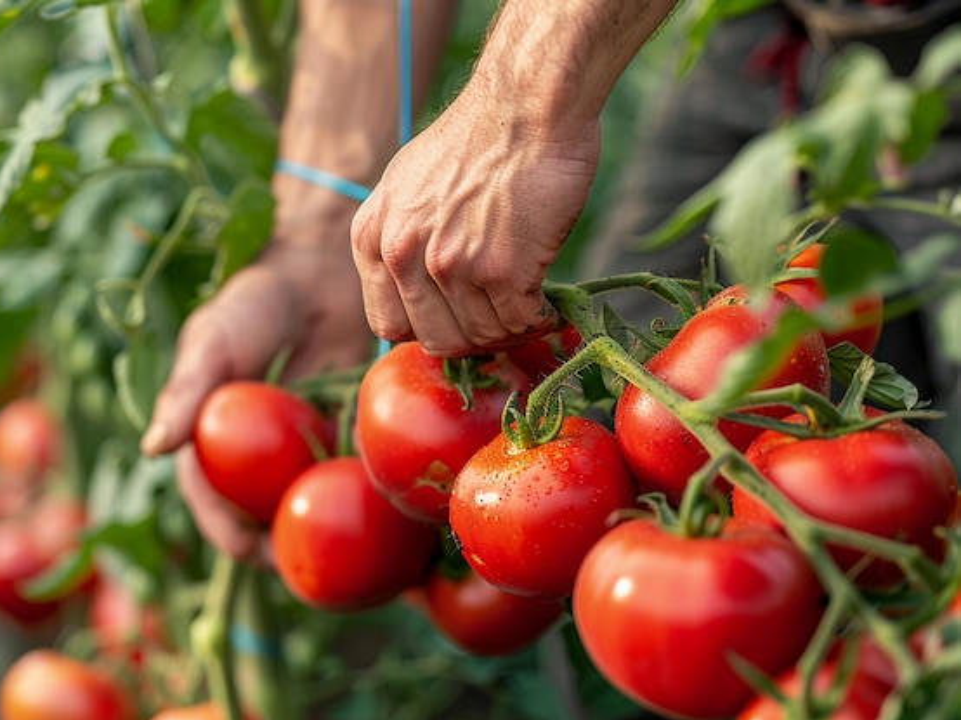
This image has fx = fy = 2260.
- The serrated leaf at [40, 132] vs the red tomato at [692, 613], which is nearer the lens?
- Looking at the serrated leaf at [40, 132] and the red tomato at [692, 613], what sits nearer the lens is the red tomato.
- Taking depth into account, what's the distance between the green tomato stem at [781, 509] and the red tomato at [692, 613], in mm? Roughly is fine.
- Between the green tomato stem at [781, 509] and the red tomato at [692, 613], the distance is 45 millimetres.
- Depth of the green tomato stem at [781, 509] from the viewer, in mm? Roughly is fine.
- From the look of it, the green tomato stem at [781, 509] is 748 millimetres from the camera.
